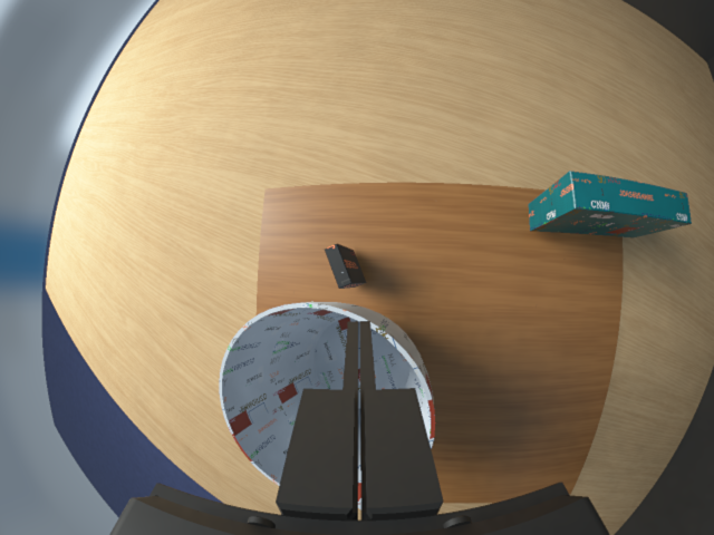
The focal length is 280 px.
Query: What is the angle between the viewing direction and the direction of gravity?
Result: 14°
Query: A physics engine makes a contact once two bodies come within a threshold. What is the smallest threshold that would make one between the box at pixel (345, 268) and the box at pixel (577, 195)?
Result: 18.1 centimetres
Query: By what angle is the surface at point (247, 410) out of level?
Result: 86°
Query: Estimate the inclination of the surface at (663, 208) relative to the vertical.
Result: 90°
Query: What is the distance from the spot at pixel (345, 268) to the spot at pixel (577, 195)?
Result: 19.5 centimetres
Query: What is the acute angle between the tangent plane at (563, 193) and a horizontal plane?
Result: 90°
